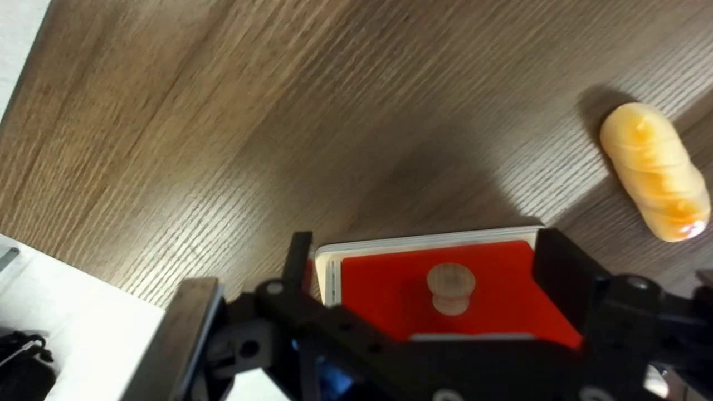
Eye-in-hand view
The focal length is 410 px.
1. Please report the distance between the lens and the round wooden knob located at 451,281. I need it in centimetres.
~22.3 centimeters
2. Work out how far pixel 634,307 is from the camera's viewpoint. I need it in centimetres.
~10.0 centimeters
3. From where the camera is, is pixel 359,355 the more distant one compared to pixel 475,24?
nope
